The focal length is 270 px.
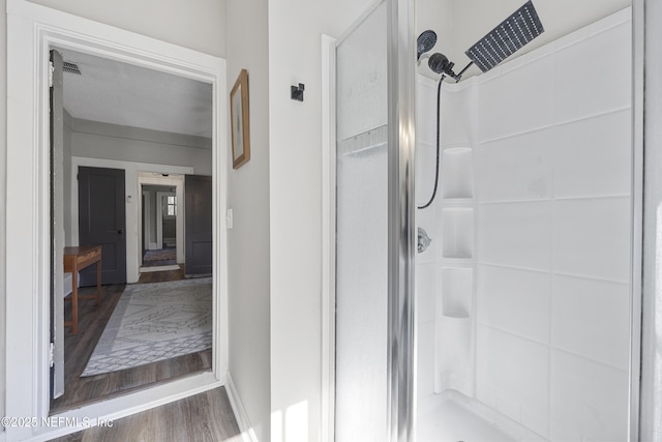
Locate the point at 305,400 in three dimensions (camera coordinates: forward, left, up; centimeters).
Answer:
(109, 10, -72)

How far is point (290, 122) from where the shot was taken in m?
1.07

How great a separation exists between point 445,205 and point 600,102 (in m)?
0.80

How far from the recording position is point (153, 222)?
33.4 feet

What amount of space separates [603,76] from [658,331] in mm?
1144

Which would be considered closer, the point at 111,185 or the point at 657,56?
the point at 657,56

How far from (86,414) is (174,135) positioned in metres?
4.54

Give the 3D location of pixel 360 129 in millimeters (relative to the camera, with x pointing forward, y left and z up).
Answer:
(976, -106, 328)

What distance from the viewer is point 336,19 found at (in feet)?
3.86

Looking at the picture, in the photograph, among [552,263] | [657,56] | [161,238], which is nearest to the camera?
[657,56]

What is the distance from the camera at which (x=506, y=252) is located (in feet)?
4.96

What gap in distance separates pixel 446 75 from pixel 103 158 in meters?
5.14

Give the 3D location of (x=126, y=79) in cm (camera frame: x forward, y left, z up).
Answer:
(296, 223, 155)

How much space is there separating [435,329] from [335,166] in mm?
1242

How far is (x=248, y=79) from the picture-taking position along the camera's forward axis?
132 cm

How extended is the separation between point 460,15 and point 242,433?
108 inches

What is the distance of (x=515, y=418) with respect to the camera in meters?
1.45

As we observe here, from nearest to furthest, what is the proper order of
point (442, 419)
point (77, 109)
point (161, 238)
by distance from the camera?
point (442, 419) < point (77, 109) < point (161, 238)

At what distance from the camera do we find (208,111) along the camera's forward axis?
154 inches

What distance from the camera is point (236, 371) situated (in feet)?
5.35

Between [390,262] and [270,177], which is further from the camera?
[270,177]

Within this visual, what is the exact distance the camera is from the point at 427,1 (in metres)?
1.67
